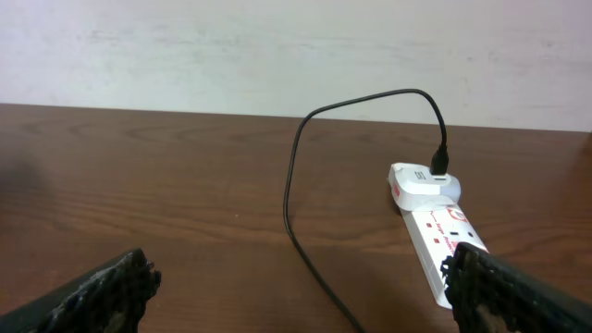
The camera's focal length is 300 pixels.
Q1. Is the camera more than 1 inch away from point (472,263)? True or false?
A1. True

Q2. 9 inches — is point (384,185) closer than that to the camera? True or false?
A2. False

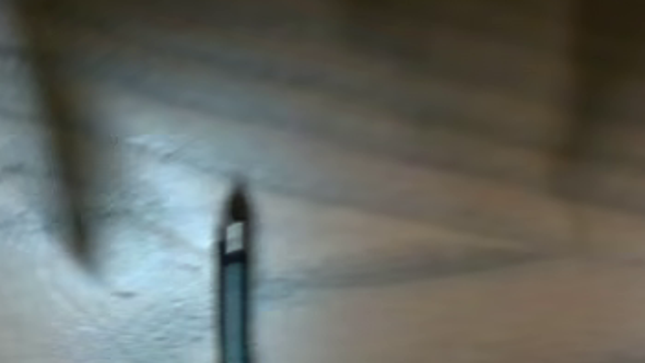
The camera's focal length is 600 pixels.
Q3. Is the camera more than 2 inches away from point (310,273)? True or false?
A3. True

Q4. 10 inches — is point (620,37) closer than that to the camera? True or false?
A4. True

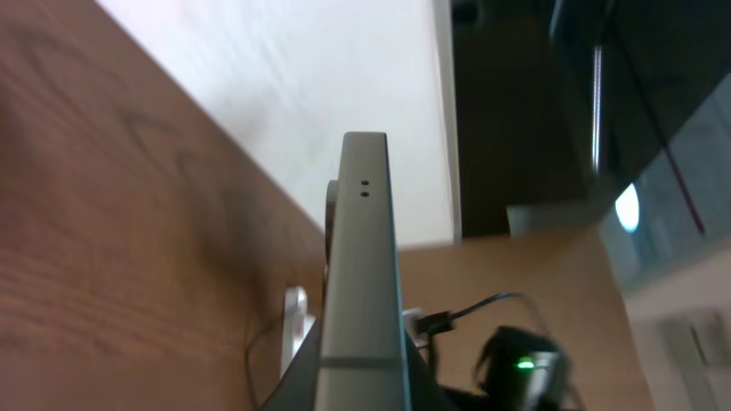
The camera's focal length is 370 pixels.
Q5. Is the camera more than 70 inches away from point (555,297)? True or false?
A5. False

Q6. 200 inches — is point (652,315) closer than that to the camera? True or false?
A6. True

